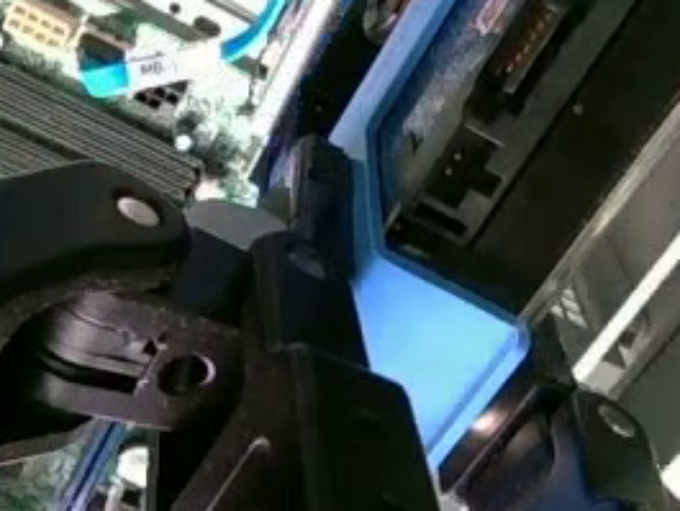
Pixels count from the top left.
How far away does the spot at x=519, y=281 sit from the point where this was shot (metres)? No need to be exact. 0.14
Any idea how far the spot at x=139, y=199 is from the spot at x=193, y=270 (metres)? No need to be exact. 0.01
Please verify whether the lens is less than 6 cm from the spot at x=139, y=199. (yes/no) No
